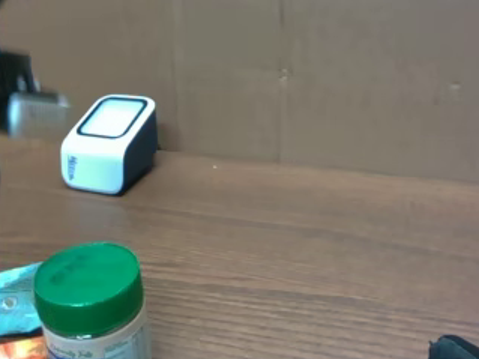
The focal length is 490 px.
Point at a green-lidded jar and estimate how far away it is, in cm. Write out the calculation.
Location: (87, 283)
Endpoints: (44, 331), (145, 315)
Size in pixels = √((145 - 44)² + (331 - 315)²) = 102 px
Actual size ≈ 6.1 cm
Distance from the camera = focal length × actual size / size in pixels = 490 × 6.1 / 102 = 29.3 cm
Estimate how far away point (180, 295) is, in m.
0.408
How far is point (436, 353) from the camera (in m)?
0.091
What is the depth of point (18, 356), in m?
0.315
